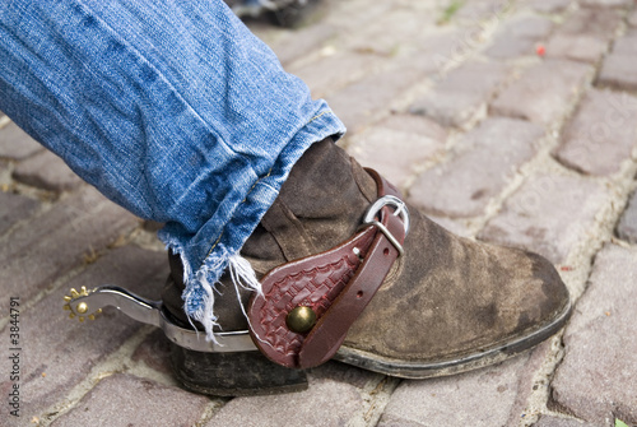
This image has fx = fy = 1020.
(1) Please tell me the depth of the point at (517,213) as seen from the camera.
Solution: 928 mm
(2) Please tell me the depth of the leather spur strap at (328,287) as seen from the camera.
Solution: 693 mm
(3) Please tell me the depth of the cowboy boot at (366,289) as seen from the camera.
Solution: 691 mm
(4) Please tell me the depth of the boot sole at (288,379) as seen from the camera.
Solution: 727 mm
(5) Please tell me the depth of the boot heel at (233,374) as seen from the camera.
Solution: 727 mm
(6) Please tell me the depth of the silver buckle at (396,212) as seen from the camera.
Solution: 714 mm
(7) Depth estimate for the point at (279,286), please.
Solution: 683 mm
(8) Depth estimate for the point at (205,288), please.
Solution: 683 mm
